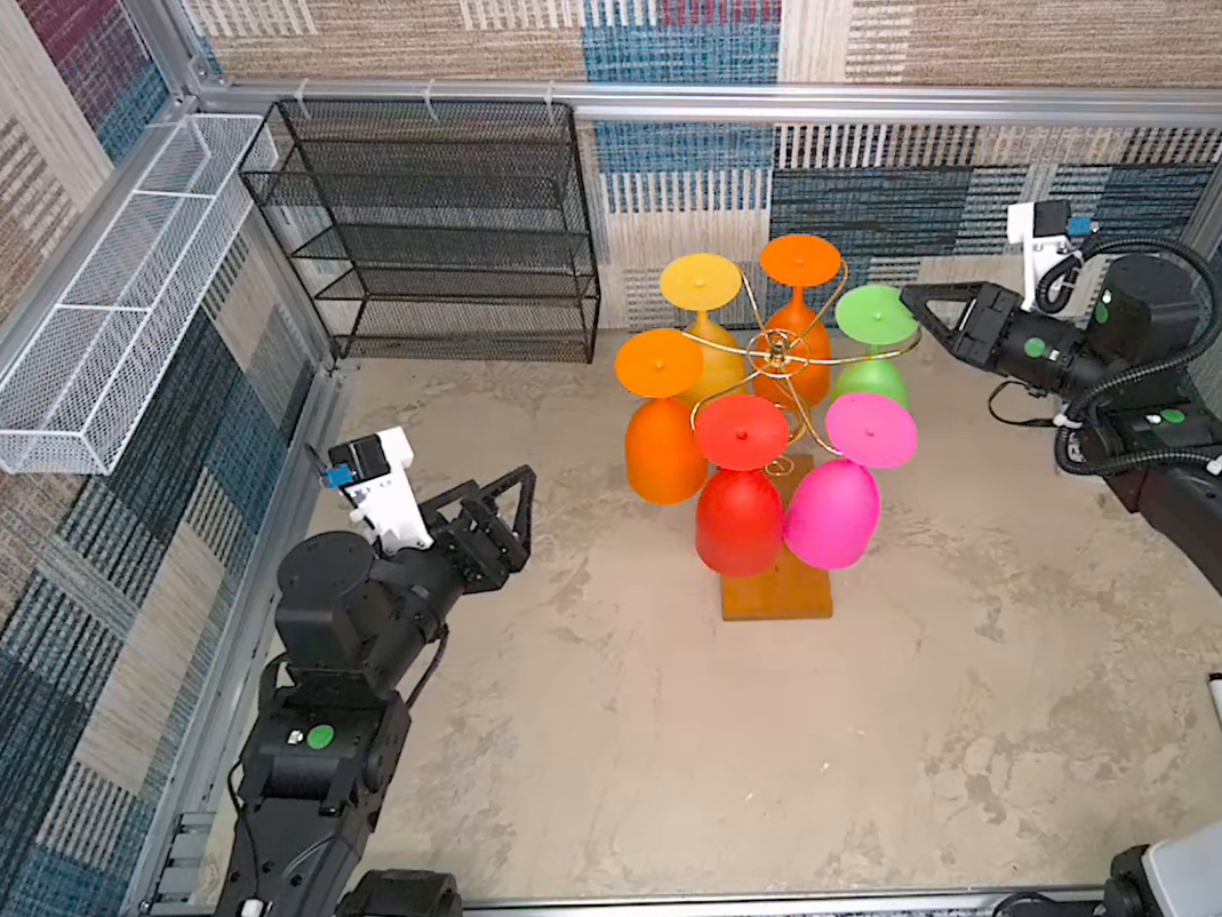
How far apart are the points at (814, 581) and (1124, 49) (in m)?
0.681
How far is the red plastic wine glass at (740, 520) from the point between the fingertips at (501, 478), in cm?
20.7
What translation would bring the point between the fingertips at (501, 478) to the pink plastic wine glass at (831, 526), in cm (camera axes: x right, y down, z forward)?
28.5, 4.7, 5.8
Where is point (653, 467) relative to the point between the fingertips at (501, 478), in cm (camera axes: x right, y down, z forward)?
12.2, -0.5, 7.8
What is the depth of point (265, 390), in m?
1.117
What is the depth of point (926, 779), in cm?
85.3
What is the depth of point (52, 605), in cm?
75.0
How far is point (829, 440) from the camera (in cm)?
69.6
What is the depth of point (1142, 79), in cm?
98.9
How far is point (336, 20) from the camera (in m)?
0.904
